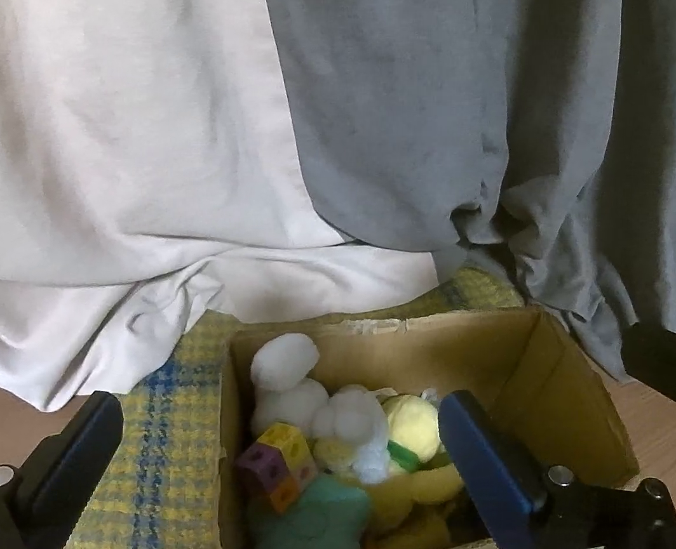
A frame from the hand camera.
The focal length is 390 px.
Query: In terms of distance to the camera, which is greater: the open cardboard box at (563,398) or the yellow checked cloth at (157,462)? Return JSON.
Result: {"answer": "yellow checked cloth"}
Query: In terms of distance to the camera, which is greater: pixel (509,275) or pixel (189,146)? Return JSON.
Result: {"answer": "pixel (509,275)"}
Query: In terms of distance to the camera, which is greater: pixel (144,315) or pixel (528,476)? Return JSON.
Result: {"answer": "pixel (144,315)"}
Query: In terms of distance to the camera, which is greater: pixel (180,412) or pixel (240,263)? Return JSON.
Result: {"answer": "pixel (240,263)"}
